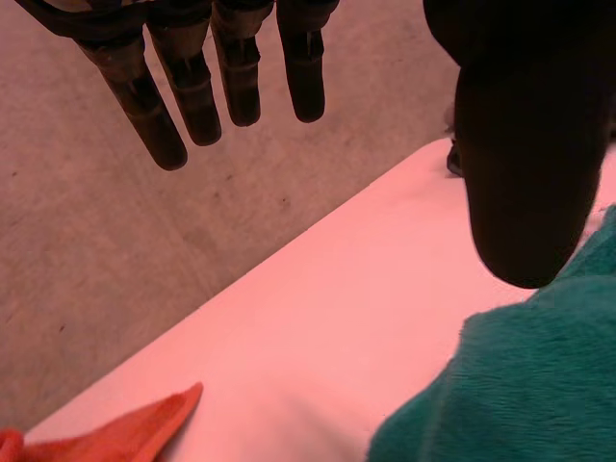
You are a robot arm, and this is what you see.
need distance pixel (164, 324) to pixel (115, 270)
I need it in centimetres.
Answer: 12.1 cm
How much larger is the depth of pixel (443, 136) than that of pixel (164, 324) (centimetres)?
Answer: 34.6 cm
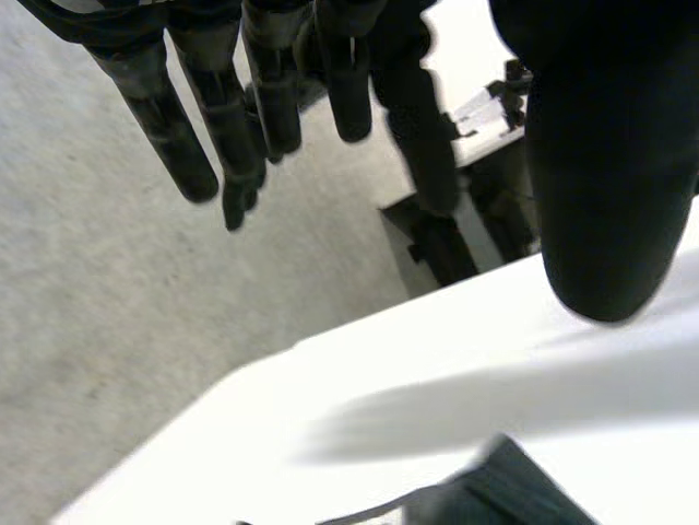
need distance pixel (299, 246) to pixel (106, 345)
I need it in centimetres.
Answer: 58.0 cm
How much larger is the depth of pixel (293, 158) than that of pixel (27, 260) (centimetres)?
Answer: 68.1 cm
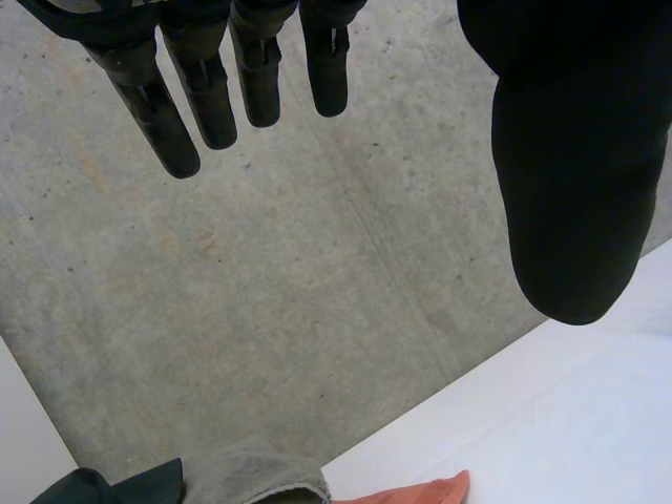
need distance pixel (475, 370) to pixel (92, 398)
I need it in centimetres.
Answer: 61.8 cm
